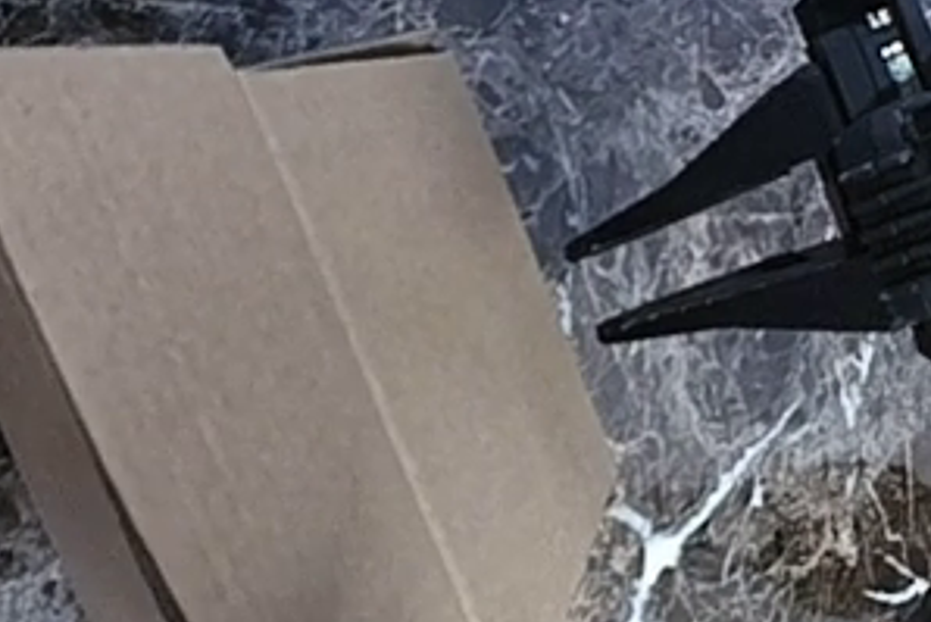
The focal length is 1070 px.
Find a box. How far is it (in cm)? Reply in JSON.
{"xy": [254, 304], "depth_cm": 13.0}
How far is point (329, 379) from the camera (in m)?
0.140
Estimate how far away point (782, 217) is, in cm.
41.8
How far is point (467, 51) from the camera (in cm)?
32.7
